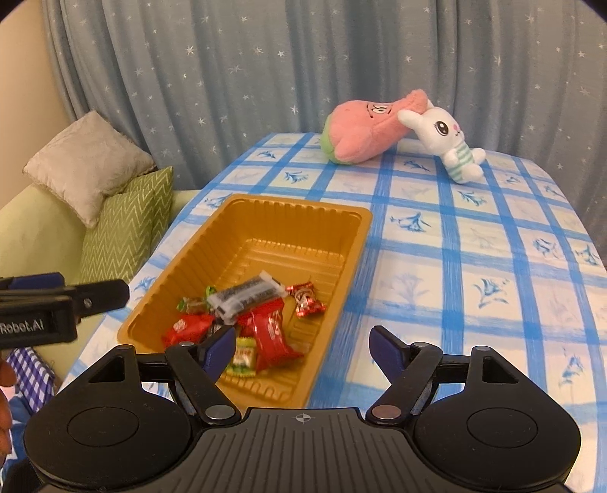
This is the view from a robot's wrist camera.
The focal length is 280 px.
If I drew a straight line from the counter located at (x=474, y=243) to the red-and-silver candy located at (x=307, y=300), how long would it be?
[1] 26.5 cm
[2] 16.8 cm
1
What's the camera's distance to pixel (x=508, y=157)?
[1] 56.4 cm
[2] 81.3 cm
1
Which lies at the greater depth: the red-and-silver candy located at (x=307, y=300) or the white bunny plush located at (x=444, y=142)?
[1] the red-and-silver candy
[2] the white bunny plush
2
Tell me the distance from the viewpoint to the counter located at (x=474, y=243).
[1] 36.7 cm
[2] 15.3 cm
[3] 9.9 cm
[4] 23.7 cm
1
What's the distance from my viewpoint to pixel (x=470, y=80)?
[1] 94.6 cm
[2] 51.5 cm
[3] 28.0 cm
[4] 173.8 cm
2
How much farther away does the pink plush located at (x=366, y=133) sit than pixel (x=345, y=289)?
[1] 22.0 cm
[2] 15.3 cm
1
